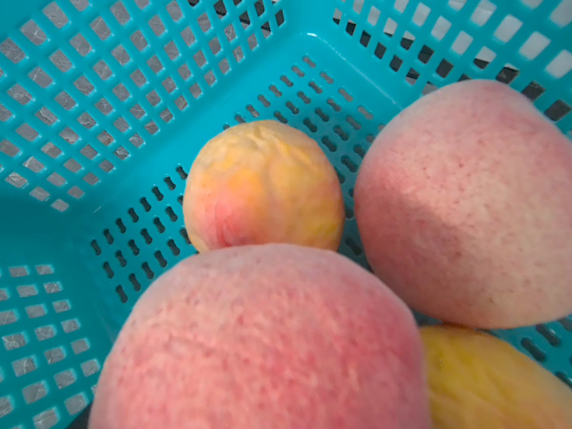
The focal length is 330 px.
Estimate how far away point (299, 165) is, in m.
0.132
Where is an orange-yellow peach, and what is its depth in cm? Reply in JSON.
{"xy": [263, 194], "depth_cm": 12.4}
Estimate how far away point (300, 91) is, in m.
0.202
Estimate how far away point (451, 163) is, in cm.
10.2
